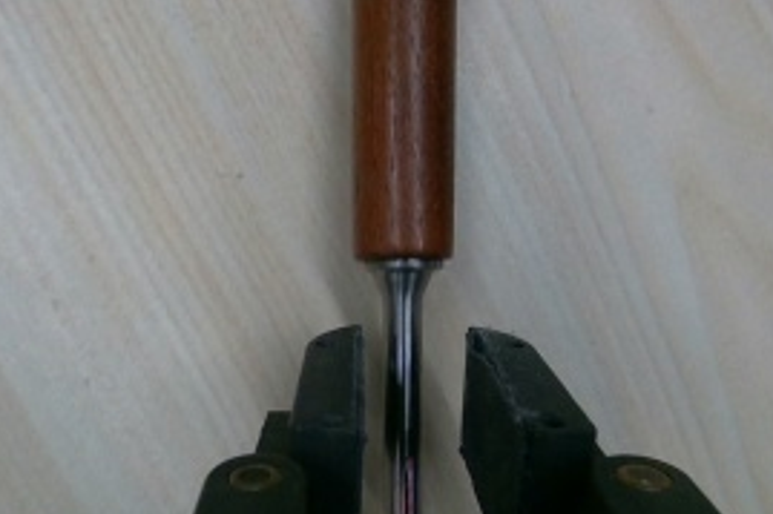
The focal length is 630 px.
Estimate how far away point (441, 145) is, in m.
0.087
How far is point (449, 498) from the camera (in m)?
0.125
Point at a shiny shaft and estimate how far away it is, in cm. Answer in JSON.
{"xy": [406, 274], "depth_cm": 8.9}
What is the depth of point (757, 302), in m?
0.129
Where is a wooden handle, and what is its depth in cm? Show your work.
Location: (397, 182)
Endpoints: (354, 129), (452, 129)
Span in pixels = 452 − 354 = 98 px
Real span ≈ 1.4 cm
Distance = focal length × real span ÷ span in pixels = 630 × 1.4 ÷ 98 = 9.0 cm
